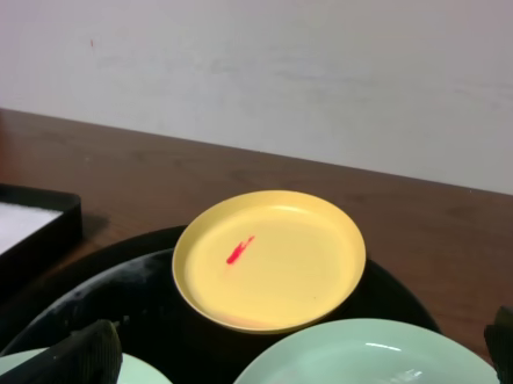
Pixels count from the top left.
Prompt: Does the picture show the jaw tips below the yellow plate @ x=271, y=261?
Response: Yes.

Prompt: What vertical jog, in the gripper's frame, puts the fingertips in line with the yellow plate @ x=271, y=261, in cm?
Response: The gripper should go 13.1 cm down.

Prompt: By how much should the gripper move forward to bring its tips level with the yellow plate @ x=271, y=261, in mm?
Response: Around 243 mm to go.

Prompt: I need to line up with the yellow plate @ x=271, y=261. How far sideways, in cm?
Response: Something like 2.4 cm left.

